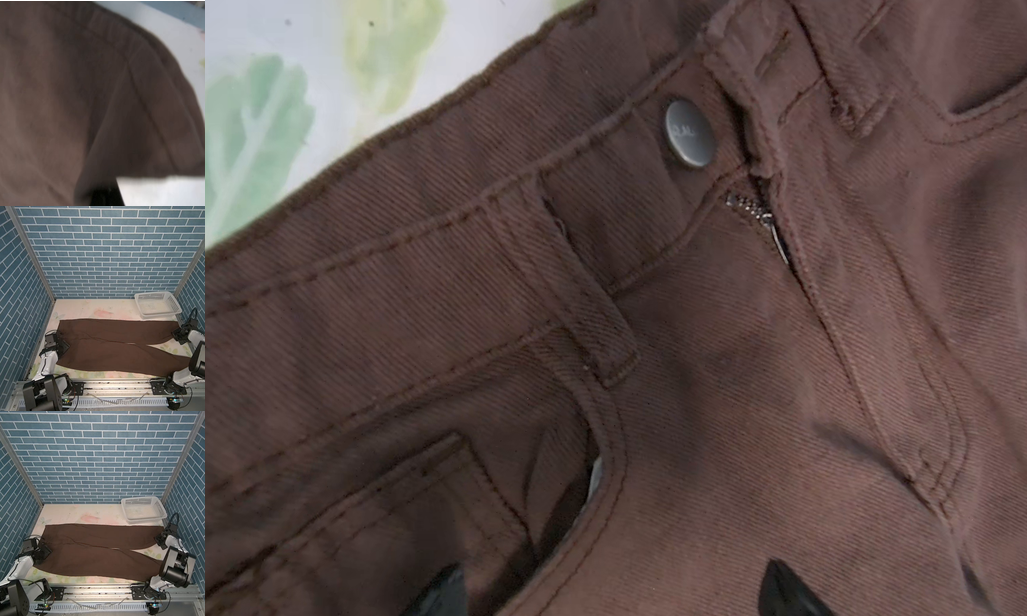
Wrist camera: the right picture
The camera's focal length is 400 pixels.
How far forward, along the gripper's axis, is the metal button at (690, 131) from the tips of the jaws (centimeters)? 6.2 centimeters
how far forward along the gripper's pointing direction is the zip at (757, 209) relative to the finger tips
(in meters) 0.062 meters
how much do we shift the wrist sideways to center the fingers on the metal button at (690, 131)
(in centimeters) 2.3 centimeters to the right
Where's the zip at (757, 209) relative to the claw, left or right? right
